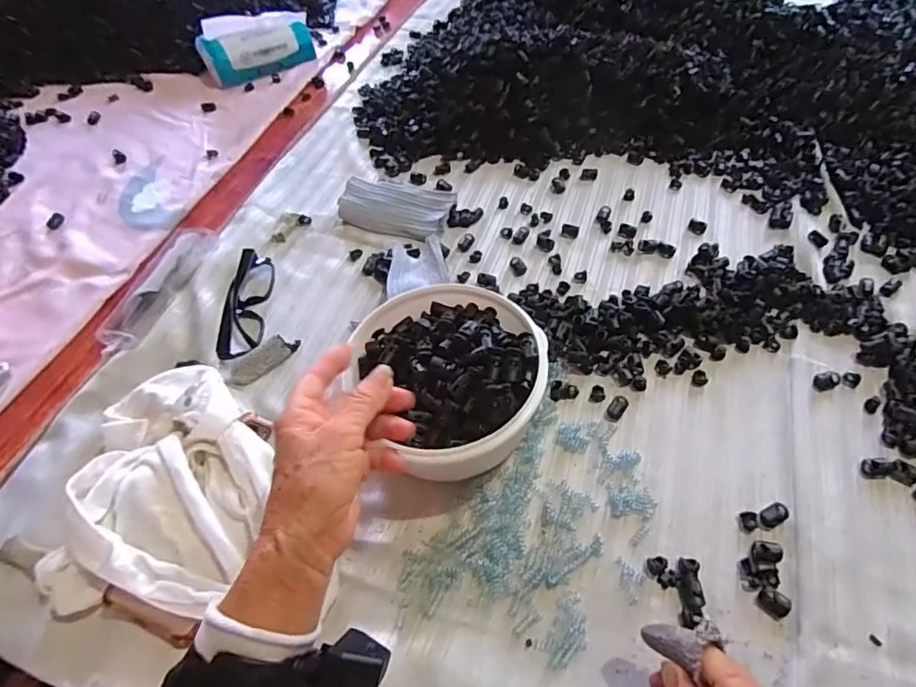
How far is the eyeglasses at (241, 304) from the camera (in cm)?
57.4
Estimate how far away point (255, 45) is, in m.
0.861
